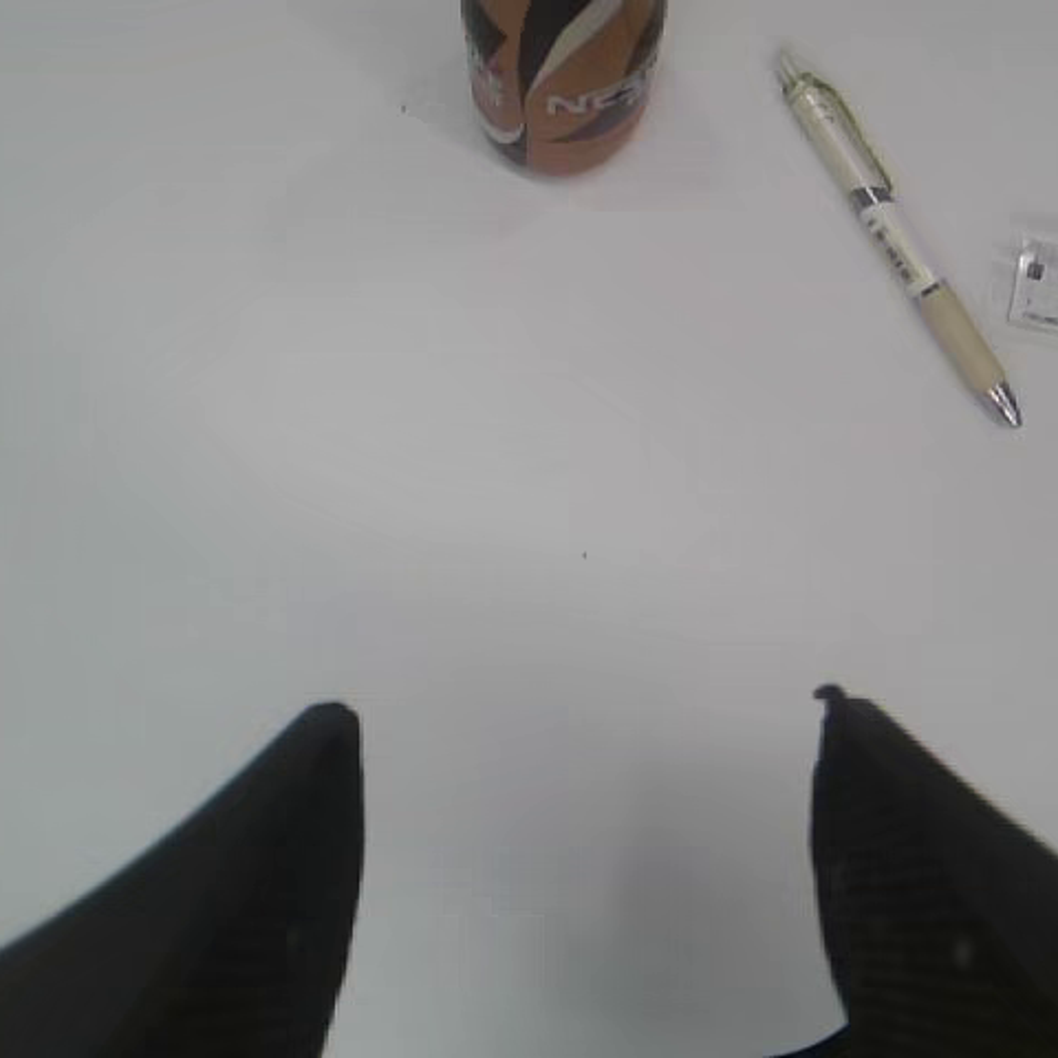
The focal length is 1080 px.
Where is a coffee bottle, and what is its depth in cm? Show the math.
Location: (565, 78)
Edge pixels: (472, 88), (649, 88)
Span in pixels = 649 - 472 = 177 px
Actual span: about 5.1 cm
Depth = focal length * actual span / span in pixels = 1080 * 5.1 / 177 = 31.1 cm
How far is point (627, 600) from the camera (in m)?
0.361
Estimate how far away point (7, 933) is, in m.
0.346
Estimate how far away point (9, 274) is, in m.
0.358
